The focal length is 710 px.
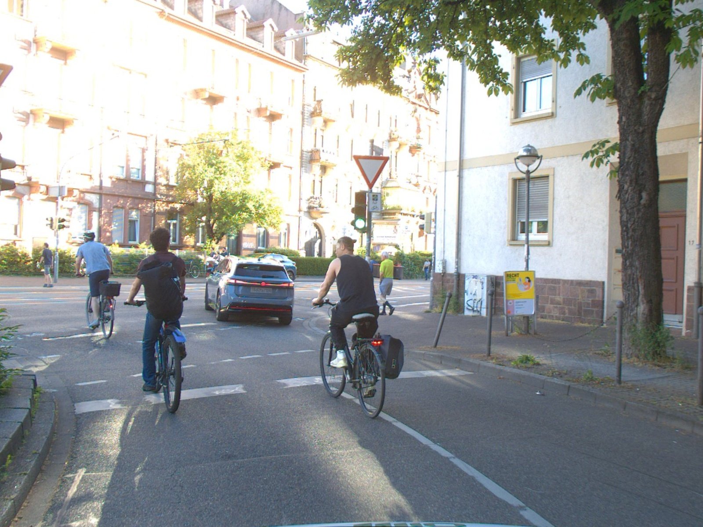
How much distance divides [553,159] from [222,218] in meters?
29.1

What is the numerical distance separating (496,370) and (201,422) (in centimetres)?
518

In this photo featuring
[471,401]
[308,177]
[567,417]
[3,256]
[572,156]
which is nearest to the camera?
[567,417]

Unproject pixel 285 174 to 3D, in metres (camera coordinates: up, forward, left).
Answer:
(6.71, 55.93, 5.19)

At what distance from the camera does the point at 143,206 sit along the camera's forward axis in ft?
145

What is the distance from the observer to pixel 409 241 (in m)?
68.4

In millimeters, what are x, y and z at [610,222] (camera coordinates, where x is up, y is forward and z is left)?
(868, 15670, -5781)

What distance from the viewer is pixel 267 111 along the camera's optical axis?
52.5m

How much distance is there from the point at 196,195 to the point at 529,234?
30.7m

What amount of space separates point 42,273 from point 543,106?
87.2 ft

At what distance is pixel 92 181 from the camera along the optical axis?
41213 millimetres

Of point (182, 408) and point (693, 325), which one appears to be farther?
point (693, 325)

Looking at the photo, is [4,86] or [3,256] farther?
[3,256]

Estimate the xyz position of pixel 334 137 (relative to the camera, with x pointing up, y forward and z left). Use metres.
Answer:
(10.31, 60.76, 1.47)

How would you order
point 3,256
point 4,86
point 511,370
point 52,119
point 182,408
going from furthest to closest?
point 52,119
point 3,256
point 511,370
point 4,86
point 182,408

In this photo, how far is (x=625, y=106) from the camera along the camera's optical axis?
415 inches

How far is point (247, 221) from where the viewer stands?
44.2m

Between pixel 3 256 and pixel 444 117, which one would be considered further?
pixel 3 256

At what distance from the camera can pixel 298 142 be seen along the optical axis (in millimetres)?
56995

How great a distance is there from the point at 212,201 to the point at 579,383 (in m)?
37.2

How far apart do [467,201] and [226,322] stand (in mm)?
7362

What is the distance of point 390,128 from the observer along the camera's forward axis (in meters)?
68.5

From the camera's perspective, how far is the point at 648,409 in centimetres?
775
